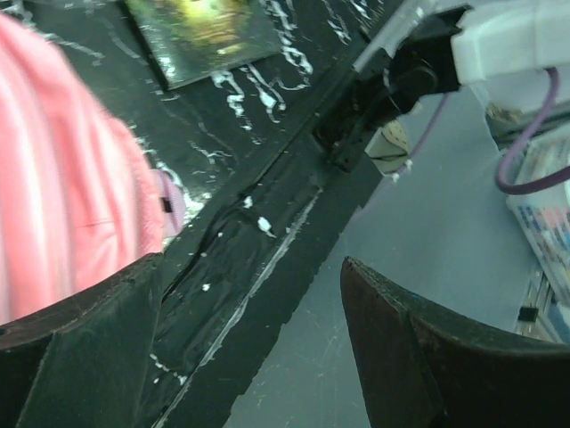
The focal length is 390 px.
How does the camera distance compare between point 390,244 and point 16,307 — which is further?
point 390,244

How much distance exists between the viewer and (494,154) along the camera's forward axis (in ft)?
2.316

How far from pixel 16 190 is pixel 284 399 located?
1.038 ft

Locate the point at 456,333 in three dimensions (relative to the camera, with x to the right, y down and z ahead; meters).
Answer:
(0.033, 0.023, 0.076)

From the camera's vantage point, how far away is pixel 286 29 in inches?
18.01

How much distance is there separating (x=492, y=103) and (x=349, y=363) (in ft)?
1.808

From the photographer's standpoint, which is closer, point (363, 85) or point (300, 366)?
point (300, 366)

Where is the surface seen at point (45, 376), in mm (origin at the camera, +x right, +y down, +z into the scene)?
(-42, 28, 63)

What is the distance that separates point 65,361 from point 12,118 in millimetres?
183

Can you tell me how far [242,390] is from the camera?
361 millimetres

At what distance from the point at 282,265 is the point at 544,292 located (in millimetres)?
597

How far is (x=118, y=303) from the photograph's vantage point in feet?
0.317

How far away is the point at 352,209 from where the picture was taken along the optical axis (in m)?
0.480

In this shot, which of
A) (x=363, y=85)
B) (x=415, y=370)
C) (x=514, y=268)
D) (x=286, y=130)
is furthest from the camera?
(x=514, y=268)

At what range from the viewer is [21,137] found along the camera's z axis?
19.7cm

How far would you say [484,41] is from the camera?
1.180 ft

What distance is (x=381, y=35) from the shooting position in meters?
0.572

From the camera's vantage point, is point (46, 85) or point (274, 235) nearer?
point (46, 85)

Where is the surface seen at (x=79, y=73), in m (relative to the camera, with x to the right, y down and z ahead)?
(-0.174, -0.119, 0.313)

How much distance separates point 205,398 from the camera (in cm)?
33.8

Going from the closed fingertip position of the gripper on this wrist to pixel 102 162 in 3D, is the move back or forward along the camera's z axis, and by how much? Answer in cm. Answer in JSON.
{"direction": "forward", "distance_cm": 7.6}

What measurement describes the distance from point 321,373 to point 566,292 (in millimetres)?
568

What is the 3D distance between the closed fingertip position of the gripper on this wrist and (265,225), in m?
0.258

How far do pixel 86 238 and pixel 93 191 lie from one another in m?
0.028

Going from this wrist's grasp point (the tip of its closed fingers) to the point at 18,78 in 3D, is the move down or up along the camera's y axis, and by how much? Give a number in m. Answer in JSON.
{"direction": "up", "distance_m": 0.098}

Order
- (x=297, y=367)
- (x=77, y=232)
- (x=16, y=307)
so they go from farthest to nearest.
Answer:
(x=297, y=367) > (x=77, y=232) > (x=16, y=307)

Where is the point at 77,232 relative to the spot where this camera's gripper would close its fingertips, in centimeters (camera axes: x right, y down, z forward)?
(-10.5, -0.9, 6.2)
